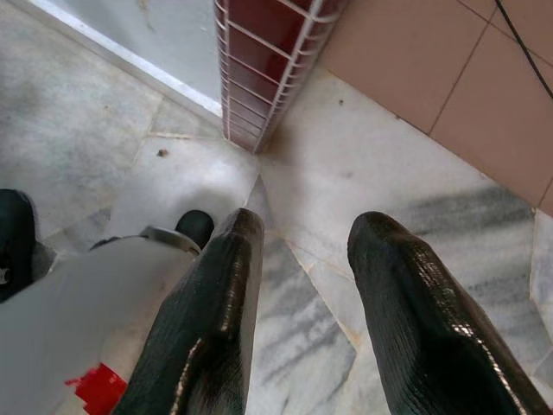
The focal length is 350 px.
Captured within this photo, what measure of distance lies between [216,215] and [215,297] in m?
0.589

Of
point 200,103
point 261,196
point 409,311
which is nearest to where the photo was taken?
point 409,311

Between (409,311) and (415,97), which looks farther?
(415,97)

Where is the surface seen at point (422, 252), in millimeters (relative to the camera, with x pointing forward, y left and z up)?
(72, -31, -10)

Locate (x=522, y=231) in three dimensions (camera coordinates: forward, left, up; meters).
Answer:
(0.727, -0.527, -0.057)

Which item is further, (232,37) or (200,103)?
(200,103)

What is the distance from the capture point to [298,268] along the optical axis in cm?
66.2

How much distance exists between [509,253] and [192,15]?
753mm

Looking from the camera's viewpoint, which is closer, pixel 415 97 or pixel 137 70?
pixel 137 70

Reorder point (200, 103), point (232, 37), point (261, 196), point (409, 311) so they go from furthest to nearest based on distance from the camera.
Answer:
point (261, 196) → point (200, 103) → point (232, 37) → point (409, 311)

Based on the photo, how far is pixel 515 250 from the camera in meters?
0.725

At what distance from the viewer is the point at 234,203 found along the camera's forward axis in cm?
64.7

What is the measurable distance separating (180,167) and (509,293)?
71.5cm

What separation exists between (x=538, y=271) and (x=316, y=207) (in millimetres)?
505

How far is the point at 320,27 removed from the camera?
0.181m

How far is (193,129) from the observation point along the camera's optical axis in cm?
63.7

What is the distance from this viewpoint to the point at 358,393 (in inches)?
26.55

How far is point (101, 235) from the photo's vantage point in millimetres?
618

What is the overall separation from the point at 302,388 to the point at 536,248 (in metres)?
0.567

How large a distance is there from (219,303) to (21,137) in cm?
70.0

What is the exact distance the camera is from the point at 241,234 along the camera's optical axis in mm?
79

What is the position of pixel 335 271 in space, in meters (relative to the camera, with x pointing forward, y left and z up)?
(0.671, -0.122, -0.130)

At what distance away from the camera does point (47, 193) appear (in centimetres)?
60.7
